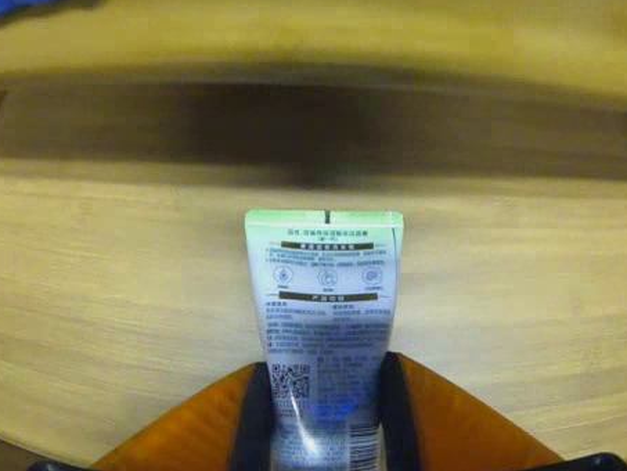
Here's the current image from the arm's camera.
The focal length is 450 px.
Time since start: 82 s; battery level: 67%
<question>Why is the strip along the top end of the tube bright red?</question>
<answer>It isn't red; it's pale green.</answer>
<question>Let me check the distance from the spot at (93, 298) to the surface at (121, 93). [inches]</question>
<answer>The distance is about 6.4 inches.</answer>
<question>whats closer to the camera the wooden countertop at (384, 7) or the spot at (93, 298)</question>
<answer>Closer: the wooden countertop</answer>
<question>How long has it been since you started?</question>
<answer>It has been 82 seconds since I started.</answer>
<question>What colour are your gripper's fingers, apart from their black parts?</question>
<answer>They are orange.</answer>
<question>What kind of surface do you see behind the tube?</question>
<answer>A light wooden surface.</answer>
<question>Find the distance between the surface at (188, 97) and the camera. [inches]</question>
<answer>Close to 11.0 inches.</answer>
<question>Depth estimate for the surface at (56, 395), please. [inches]</question>
<answer>8.3 inches or so.</answer>
